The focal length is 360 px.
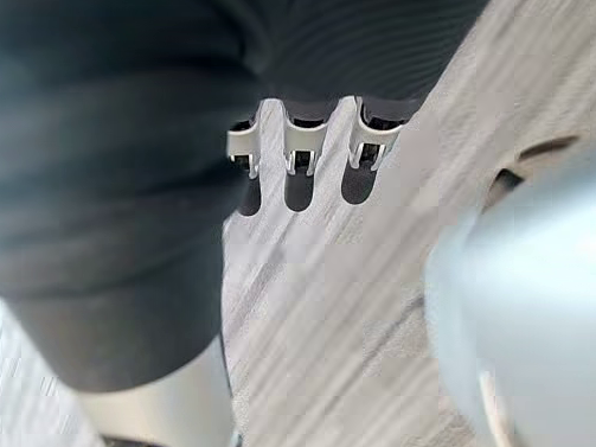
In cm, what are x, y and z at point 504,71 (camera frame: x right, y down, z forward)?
(28.1, -20.7, 51.5)

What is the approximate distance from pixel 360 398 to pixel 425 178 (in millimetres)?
386

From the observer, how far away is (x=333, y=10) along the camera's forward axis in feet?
0.209

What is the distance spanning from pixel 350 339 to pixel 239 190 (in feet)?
2.000

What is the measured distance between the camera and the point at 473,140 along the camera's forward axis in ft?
1.745

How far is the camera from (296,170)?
7.04 inches

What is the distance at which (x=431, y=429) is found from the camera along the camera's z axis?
545 millimetres

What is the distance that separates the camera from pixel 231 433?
77mm

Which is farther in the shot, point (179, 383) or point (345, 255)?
point (345, 255)

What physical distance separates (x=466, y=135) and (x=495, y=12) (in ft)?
0.554

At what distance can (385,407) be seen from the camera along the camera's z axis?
58.7cm

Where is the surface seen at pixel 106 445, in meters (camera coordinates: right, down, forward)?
(-0.035, 0.041, 0.062)

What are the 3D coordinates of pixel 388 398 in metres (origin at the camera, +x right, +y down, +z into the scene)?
(0.148, 0.289, 0.584)

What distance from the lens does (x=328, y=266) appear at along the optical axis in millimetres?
658

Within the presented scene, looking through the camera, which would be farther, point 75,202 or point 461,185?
point 461,185

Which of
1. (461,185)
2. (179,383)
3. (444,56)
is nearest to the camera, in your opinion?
(179,383)

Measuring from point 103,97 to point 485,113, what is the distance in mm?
579

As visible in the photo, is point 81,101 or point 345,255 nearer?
point 81,101

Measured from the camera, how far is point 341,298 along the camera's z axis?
0.641 metres

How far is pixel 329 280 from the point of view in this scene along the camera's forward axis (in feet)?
2.150

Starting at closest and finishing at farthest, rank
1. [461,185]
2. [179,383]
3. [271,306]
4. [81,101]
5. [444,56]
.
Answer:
[81,101], [179,383], [444,56], [461,185], [271,306]

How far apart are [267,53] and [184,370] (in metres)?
0.058

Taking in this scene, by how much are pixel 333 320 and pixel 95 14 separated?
2.128 ft
